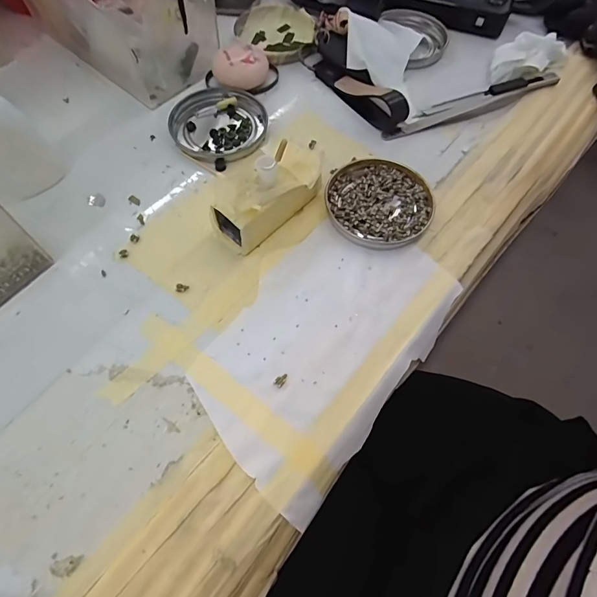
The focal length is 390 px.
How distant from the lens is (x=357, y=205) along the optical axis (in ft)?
0.941

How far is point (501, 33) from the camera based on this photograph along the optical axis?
1.284ft

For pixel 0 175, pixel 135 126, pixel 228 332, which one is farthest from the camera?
pixel 135 126

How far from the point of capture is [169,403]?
0.748 ft

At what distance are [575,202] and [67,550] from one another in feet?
5.975

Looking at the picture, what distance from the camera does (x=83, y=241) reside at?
274 millimetres

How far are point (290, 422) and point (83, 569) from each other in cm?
12.4

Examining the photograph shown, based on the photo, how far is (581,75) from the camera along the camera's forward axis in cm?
35.6

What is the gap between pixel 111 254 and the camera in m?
0.270

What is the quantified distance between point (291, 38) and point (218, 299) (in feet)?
0.971

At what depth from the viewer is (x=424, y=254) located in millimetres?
276

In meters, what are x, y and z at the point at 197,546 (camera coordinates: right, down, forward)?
(-0.050, 0.122, 0.190)

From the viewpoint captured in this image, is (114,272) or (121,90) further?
(121,90)

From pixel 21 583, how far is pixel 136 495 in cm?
6.3

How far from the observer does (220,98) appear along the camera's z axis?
34.0cm

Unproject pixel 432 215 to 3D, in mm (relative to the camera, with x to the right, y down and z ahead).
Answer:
(99, -62, 287)

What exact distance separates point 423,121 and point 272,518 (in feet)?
1.050

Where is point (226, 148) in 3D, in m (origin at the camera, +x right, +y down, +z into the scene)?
(-0.058, -0.122, 0.315)

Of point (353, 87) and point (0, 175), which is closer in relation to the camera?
point (0, 175)

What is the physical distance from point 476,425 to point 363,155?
1.012 ft

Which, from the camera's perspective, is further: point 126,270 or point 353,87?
point 353,87

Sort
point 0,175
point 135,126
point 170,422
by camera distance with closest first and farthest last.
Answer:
point 170,422 < point 0,175 < point 135,126

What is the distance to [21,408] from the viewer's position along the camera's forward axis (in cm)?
22.5
